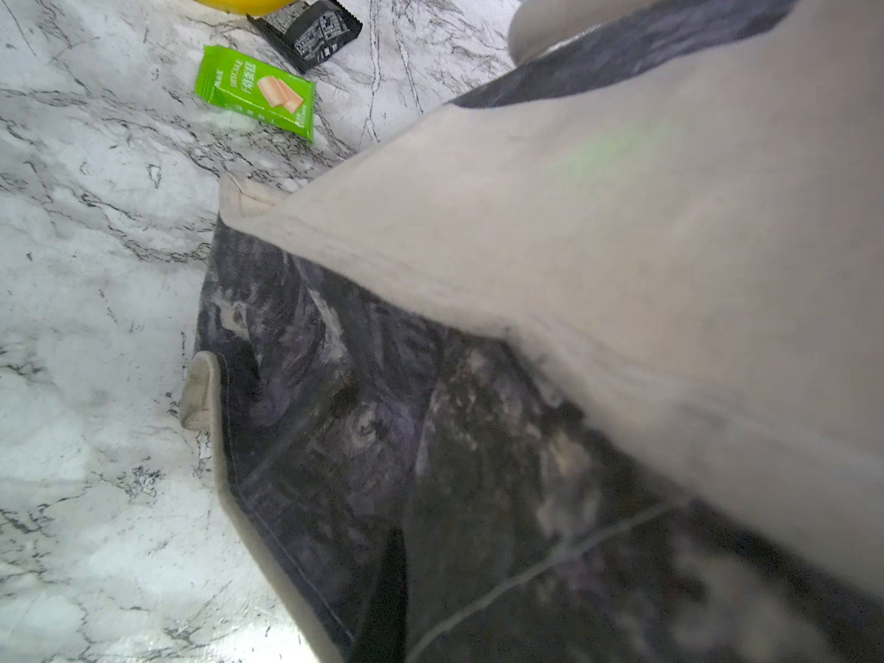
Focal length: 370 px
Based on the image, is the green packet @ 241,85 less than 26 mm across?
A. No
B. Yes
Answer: A
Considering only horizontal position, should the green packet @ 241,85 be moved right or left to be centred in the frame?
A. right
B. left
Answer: A
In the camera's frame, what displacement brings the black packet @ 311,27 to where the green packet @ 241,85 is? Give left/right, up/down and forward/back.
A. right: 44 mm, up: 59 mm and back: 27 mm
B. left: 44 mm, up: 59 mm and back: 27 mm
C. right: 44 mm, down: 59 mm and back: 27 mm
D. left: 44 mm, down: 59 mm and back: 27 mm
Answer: D
